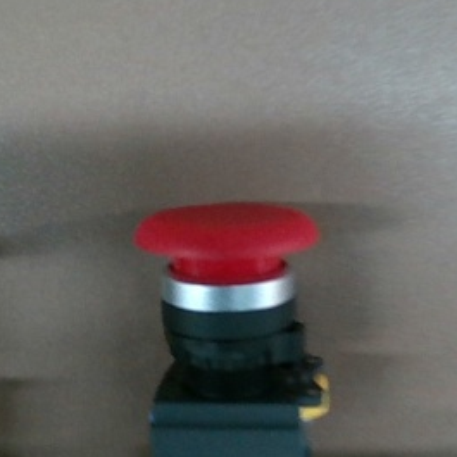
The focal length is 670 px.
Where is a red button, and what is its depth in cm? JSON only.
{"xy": [233, 244], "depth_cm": 13.5}
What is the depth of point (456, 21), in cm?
15.0
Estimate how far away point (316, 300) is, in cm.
16.4
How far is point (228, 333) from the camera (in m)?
0.140
